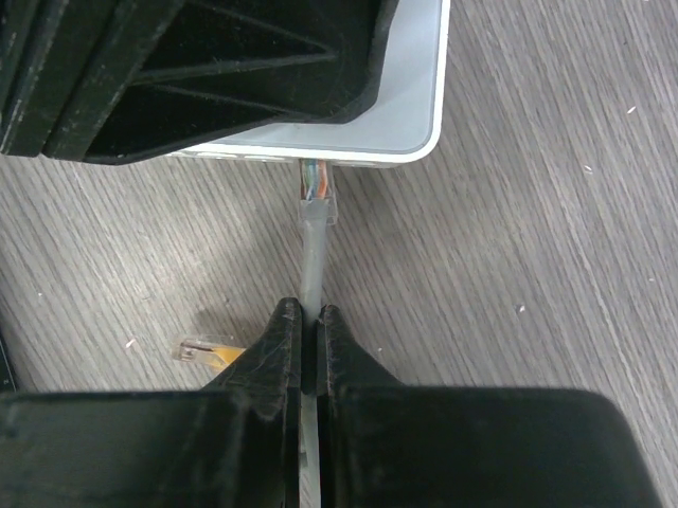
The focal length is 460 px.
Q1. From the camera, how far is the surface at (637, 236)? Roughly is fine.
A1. approximately 17 cm

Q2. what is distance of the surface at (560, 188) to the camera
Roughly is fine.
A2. approximately 16 cm

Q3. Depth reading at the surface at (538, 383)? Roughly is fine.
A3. approximately 17 cm

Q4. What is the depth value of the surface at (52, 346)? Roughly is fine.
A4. approximately 15 cm

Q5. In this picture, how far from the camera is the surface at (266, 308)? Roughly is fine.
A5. approximately 16 cm

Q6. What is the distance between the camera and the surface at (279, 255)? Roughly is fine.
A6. approximately 15 cm

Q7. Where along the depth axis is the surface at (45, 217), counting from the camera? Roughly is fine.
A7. approximately 14 cm

